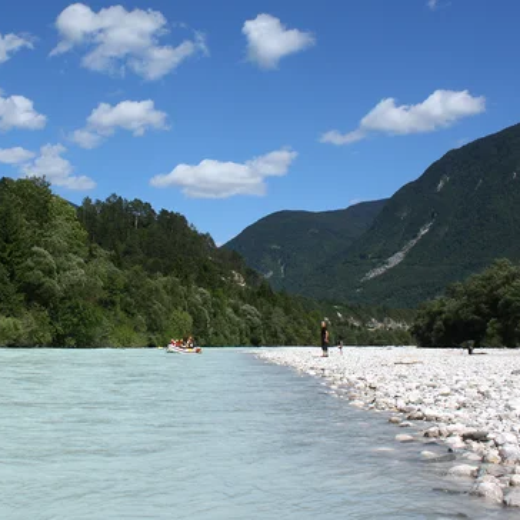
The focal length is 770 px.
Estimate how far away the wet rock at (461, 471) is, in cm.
822.7
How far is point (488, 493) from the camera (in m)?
7.08
